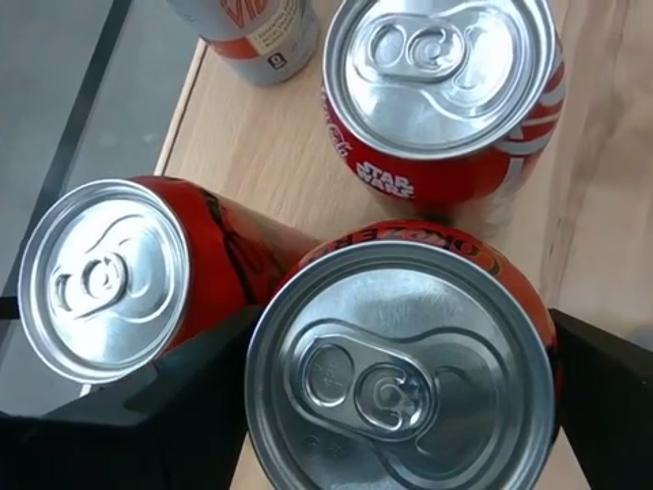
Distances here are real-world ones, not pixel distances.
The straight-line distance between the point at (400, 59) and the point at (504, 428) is 83mm.
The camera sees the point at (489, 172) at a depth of 103mm.
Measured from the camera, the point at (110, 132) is 1441mm away.
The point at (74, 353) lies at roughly 120mm from the camera.
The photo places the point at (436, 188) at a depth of 106mm.
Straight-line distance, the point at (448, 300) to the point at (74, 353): 100mm.
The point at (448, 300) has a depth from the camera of 75mm.
